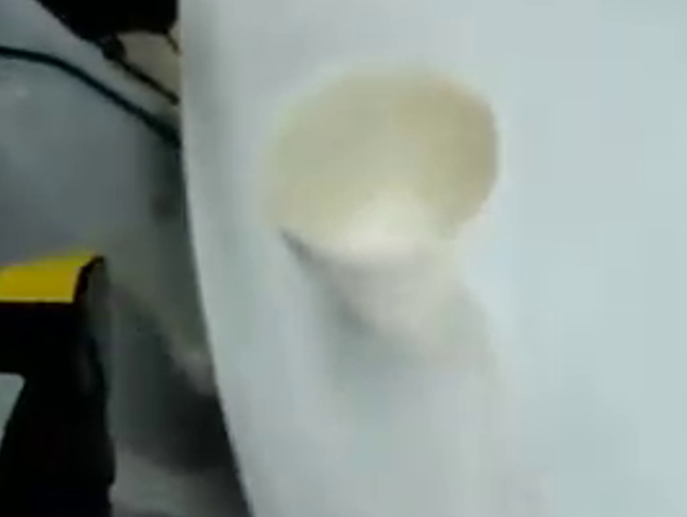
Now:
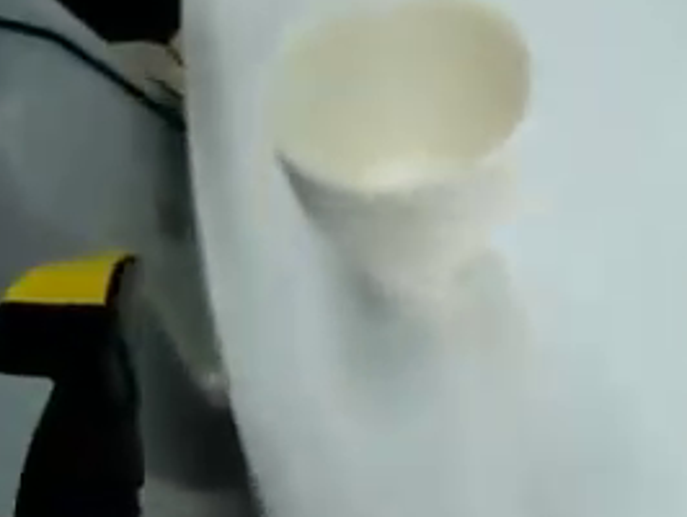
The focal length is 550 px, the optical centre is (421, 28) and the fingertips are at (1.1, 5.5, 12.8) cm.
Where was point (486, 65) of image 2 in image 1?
[461, 141]
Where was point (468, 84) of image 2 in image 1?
[443, 156]
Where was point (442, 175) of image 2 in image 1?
[421, 240]
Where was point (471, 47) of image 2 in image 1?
[447, 125]
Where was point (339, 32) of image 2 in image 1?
[325, 108]
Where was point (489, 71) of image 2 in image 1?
[463, 146]
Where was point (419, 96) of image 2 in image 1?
[399, 167]
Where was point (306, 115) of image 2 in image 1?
[296, 181]
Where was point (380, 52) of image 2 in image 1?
[363, 127]
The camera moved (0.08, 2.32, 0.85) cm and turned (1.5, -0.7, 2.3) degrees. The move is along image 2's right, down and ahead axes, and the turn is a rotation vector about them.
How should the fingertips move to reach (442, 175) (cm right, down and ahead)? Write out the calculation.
Same point in image 1: (421, 240)
Lens distortion: too large to triangulate
Estimated depth ≈ 12.2 cm
Right of the camera = (x - centre x) * depth / focal length = (442 - 421) * 12.2 / 550 = 0.5 cm
Down from the camera = (y - centre y) * depth / focal length = (175 - 28) * 12.2 / 550 = 3.3 cm
From the fingertips = (right, down, depth) - fingertips = (0.5, 3.3, 12.2) - (1.1, 5.5, 12.8) = (-0.6, -2.2, -0.6) cm
If I closed now, would that point be between the fingertips? no
